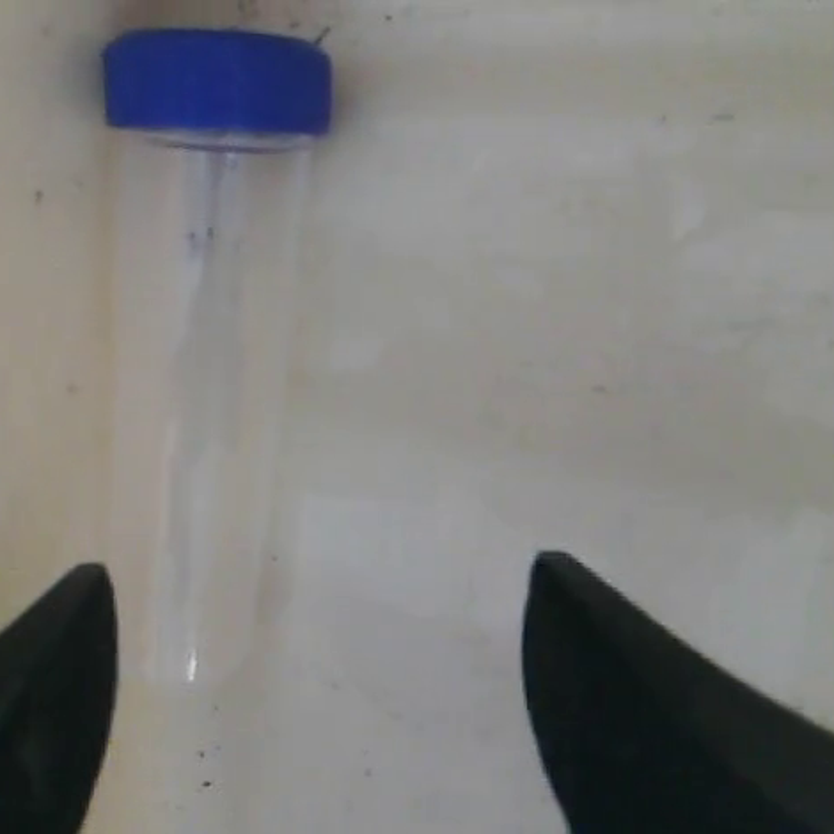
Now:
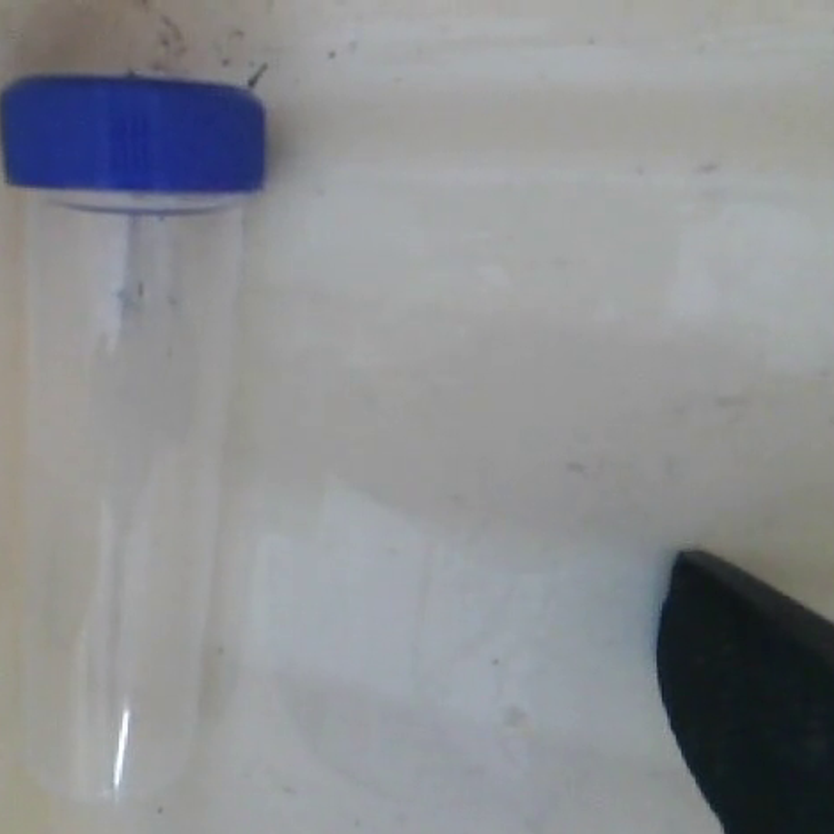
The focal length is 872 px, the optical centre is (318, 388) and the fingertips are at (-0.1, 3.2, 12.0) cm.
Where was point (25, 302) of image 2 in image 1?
[116, 236]
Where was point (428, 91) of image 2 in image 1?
[473, 50]
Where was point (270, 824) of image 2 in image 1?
[316, 717]
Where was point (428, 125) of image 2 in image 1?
[473, 80]
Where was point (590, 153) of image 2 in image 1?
[614, 106]
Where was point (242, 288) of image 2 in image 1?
[304, 227]
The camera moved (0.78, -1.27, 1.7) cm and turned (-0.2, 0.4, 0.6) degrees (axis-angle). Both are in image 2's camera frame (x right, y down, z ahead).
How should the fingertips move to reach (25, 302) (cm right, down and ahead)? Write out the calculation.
Same point in image 1: (116, 236)
Lens distortion: small
Without the rotation = (116, 236) rotated by (0.2, -0.4, -0.6) degrees = (108, 235)
Shift in x = 108 - 25 = 83 px
Pixels from centre = 108 - 318 = -210 px
Depth = (focal length × move right - pixels from centre × move ahead) / shift = (872 × 0.78 - (-210) × 1.7) / 83 = (680.16 - (-357)) / 83 = 1037.16 / 83 = 12.5 cm
Right of the camera = (x - centre x) × depth / focal length = (25 - 318) × 12.5 / 872 = -4.2 cm
Down from the camera = (y - centre y) × depth / focal length = (302 - 388) × 12.5 / 872 = -1.2 cm
Offset = (right, down, depth) - fingertips = (-4.2, -1.2, 12.5) - (-0.1, 3.2, 12.0) = (-4.1, -4.4, 0.5) cm
Between the fingers? no
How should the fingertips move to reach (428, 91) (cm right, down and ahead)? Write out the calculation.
Same point in image 1: (473, 50)
Lens distortion: small
Without the rotation = (473, 50) rotated by (0.2, -0.4, -0.6) degrees = (463, 45)
Shift in y = 45 - 91 = -46 px
Pixels from centre = 45 - 388 = -343 px
Depth = (focal length × move down - pixels from centre × move ahead) / shift = (872 × (-1.27) - (-343) × 1.7) / (-46) = (-1107.44 - (-583.1)) / (-46) = -524.34 / (-46) = 11.4 cm
Right of the camera = (x - centre x) × depth / focal length = (428 - 318) × 11.4 / 872 = 1.4 cm
Down from the camera = (y - centre y) × depth / focal length = (91 - 388) × 11.4 / 872 = -3.9 cm
Offset = (right, down, depth) - fingertips = (1.4, -3.9, 11.4) - (-0.1, 3.2, 12.0) = (1.5, -7.1, -0.6) cm
Between the fingers? no
